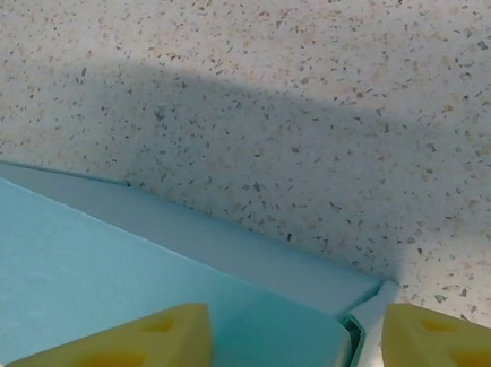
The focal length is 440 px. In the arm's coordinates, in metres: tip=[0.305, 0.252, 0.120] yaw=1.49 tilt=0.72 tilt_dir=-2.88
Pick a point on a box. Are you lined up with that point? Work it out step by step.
Box: pixel (44, 259)
Going straight down, the gripper lands at: (299, 323)
Offset right in the image: about -0.069 m
Offset up in the image: about 0.014 m
Image right, in the arm's axes = (cos(yaw), sin(yaw)) = (cos(1.49), sin(1.49)) = (0.081, 0.997)
Image up, in the arm's axes = (-sin(yaw), cos(yaw)) = (-0.997, 0.081)
Move = offset right * image right + offset up * image up = -0.069 * (0.081, 0.997) + 0.014 * (-0.997, 0.081) = (-0.020, -0.068) m
Target = tip + move = (0.305, 0.252) + (-0.020, -0.068) = (0.285, 0.184) m
Length of the move = sqrt((-0.020)^2 + (-0.068)^2) = 0.071 m
Lined up (within 0.02 m)? 0.071 >= 0.02, so no
